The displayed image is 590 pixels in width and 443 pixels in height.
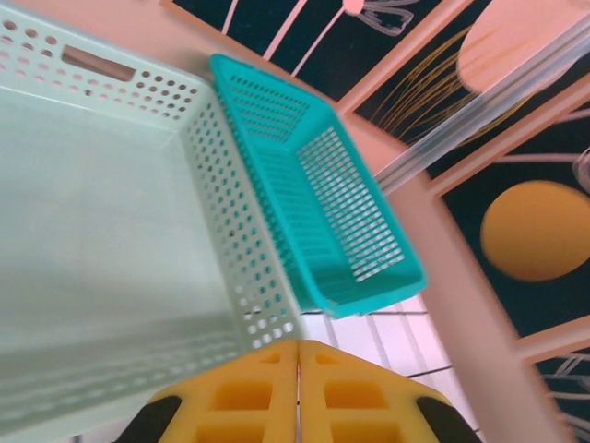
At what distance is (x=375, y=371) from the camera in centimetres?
7.3

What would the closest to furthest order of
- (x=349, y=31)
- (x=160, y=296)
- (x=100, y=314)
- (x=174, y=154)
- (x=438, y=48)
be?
1. (x=100, y=314)
2. (x=160, y=296)
3. (x=174, y=154)
4. (x=349, y=31)
5. (x=438, y=48)

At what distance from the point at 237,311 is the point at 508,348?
0.519m

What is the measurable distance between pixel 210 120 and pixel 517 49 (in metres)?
0.563

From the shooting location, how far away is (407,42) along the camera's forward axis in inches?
22.20

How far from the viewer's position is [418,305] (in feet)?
2.240

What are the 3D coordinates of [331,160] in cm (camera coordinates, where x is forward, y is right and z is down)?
(61.1, 6.4, -10.6)

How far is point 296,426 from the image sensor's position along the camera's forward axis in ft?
0.201

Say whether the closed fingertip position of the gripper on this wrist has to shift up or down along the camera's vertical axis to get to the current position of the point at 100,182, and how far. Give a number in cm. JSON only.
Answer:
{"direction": "up", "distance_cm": 7.5}

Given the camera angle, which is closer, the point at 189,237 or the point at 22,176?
the point at 22,176

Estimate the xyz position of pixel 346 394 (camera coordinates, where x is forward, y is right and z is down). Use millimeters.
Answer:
(73, 11, 34)

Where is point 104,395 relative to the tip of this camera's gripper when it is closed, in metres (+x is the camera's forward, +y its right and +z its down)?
(0.175, -0.142, 0.094)

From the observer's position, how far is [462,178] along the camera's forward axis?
74.9 cm

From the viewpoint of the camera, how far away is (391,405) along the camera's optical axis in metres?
0.062

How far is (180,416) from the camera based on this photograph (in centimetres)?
5.9

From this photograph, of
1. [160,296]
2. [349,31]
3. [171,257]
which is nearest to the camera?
[160,296]

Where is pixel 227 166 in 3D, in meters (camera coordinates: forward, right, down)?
(0.411, -0.074, -0.064)

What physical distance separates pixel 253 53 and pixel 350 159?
216 millimetres

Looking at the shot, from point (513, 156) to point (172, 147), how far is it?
0.615 m

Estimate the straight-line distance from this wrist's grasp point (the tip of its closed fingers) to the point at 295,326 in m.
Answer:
0.244

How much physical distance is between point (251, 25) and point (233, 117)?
6.48 inches

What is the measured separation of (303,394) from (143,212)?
0.353 metres

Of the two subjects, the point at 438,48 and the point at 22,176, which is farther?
the point at 438,48

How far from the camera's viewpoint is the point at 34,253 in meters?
0.288

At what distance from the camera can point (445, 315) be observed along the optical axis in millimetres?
719

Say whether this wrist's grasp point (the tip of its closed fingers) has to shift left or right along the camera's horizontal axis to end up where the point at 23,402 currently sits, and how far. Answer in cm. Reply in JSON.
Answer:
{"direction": "left", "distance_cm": 17.8}

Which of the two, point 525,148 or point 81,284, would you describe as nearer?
point 81,284
